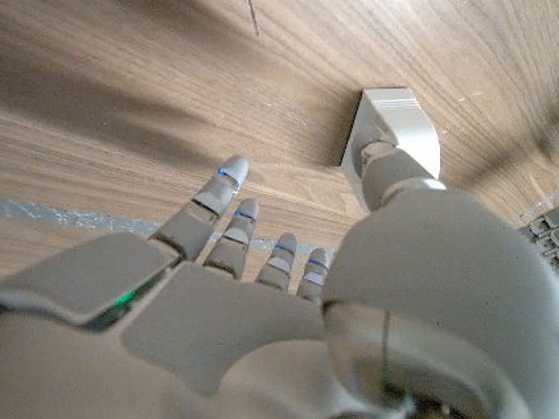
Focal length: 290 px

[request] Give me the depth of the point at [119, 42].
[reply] 0.169m
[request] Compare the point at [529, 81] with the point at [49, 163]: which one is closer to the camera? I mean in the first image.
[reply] The point at [49, 163]
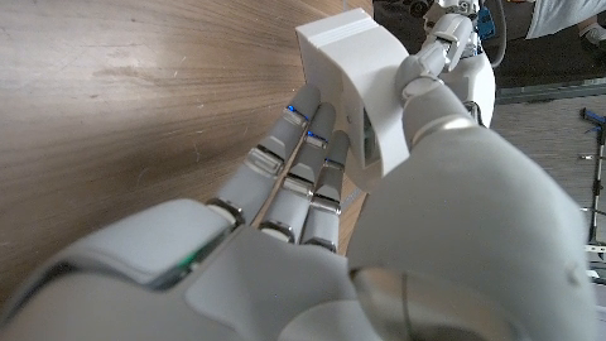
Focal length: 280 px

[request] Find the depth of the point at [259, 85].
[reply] 0.374m
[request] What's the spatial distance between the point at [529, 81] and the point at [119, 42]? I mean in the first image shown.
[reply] 0.361m
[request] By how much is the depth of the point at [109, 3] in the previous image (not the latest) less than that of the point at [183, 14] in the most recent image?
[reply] 0.133m
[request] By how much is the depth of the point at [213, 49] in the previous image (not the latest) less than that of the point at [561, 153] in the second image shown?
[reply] 1.303m
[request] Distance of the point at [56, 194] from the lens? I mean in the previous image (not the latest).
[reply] 0.225m
